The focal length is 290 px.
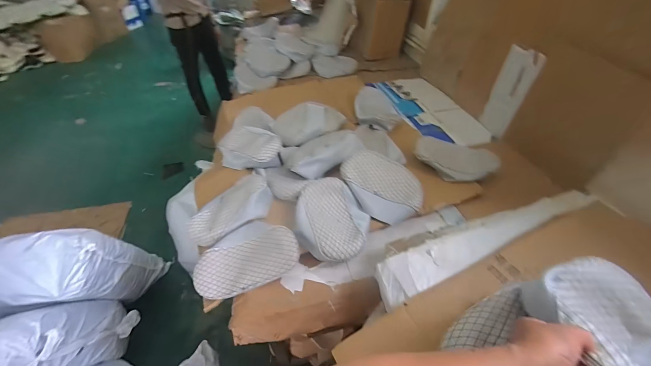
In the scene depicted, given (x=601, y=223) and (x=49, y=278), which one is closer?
(x=601, y=223)

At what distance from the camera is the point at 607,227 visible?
0.81 meters

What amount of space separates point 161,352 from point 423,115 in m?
1.66

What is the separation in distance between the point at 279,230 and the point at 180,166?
176.6 cm

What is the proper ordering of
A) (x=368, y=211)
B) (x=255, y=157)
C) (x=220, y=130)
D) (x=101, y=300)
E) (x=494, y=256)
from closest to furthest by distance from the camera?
(x=494, y=256) → (x=368, y=211) → (x=255, y=157) → (x=101, y=300) → (x=220, y=130)

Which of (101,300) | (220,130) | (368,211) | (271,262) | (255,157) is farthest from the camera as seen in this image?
(220,130)

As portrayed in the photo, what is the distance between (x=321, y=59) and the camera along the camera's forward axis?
1837mm

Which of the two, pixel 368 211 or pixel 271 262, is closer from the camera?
pixel 271 262

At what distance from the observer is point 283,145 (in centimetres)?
118.8

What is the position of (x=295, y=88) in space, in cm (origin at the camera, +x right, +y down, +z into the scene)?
(-16.1, -50.4, 155.1)

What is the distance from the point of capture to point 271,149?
1076mm

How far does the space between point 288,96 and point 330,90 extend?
0.22 m

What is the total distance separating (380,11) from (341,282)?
1.63 meters

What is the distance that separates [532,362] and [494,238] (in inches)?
22.02

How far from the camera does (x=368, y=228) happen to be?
36.00 inches

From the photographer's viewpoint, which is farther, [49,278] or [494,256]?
[49,278]

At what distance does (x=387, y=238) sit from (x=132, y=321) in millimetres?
1180

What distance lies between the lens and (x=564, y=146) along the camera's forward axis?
1.04 m

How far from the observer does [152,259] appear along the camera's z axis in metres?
1.52

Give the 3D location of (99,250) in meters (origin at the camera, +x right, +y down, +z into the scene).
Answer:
(-0.875, 0.261, 1.130)

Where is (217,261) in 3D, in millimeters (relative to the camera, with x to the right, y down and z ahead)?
(-325, 237, 874)

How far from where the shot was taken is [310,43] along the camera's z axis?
188.6cm

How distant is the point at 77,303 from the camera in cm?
111.1
